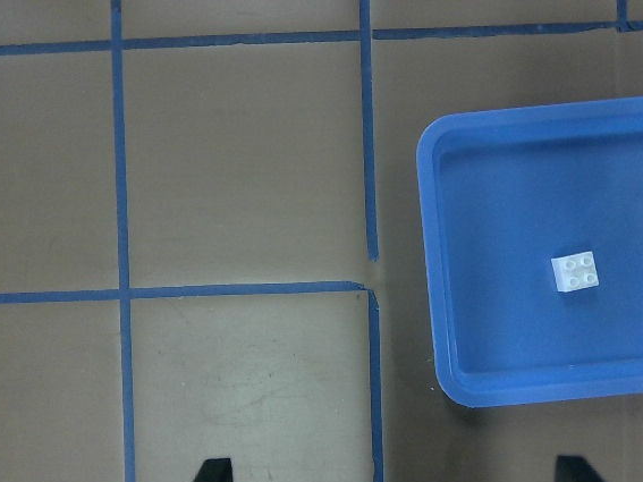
0.7 inches of clearance, enough for the white block at (575,272)? Answer: No.
How far back from the lens is the white block at (575,272)? (Unit: inches) Leave out the unit. Answer: 19.1
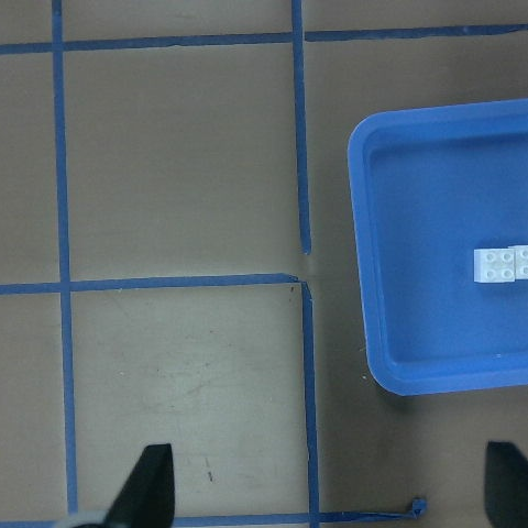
How far back from the lens is the white block at (493,263)? (Unit: inches) Leave out the unit. Answer: 19.2
